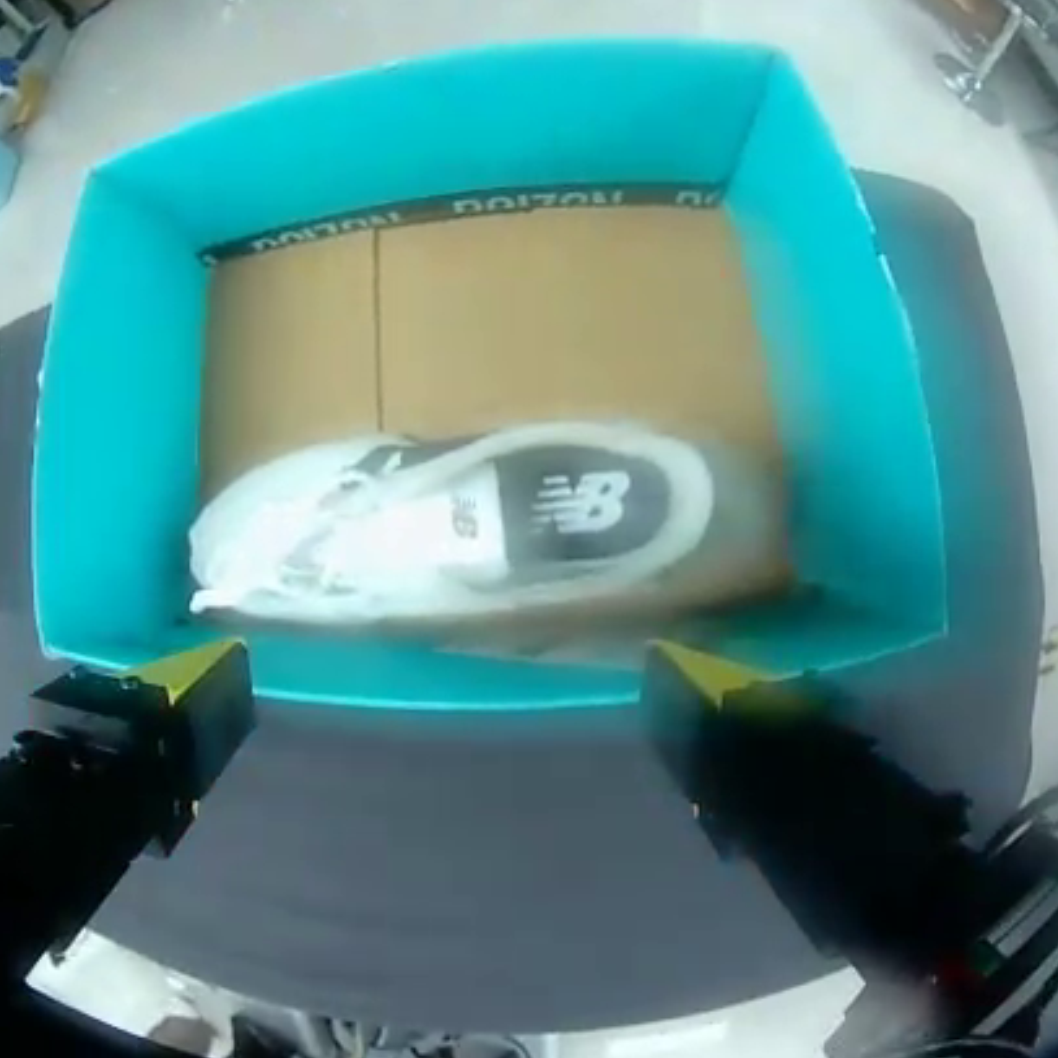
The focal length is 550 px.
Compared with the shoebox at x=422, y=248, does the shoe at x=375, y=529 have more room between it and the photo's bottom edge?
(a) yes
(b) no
b
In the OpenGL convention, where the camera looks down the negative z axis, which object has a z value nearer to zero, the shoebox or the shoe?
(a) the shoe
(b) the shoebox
a
